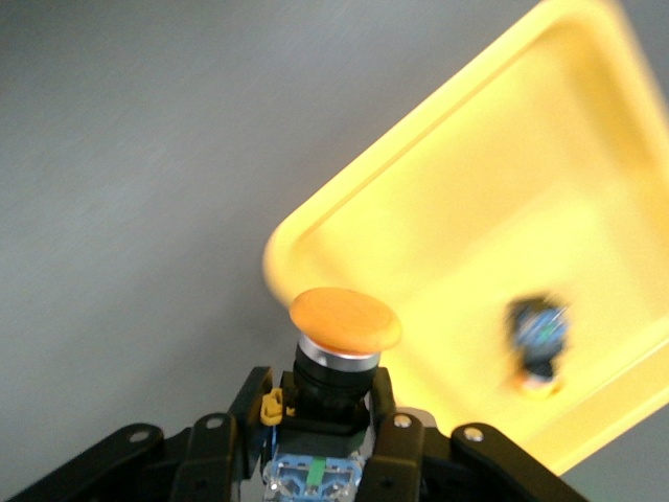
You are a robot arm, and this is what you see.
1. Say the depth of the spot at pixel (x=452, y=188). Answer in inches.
Approximately 11.2in.
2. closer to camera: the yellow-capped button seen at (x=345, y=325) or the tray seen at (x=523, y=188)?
The yellow-capped button is nearer.
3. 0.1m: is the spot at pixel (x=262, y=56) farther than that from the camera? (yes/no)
yes
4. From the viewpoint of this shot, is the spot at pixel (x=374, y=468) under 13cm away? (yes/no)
yes
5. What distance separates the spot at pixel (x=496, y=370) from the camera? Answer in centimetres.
I'd say 34.3cm.
